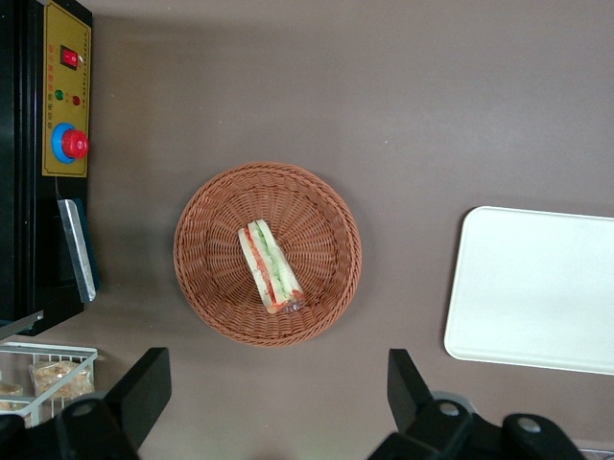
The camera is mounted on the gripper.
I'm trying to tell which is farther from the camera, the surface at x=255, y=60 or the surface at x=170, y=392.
The surface at x=255, y=60

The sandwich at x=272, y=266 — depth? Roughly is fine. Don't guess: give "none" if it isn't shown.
537 mm

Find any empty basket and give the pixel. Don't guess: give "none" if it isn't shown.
none

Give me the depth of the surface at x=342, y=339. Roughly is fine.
648 mm

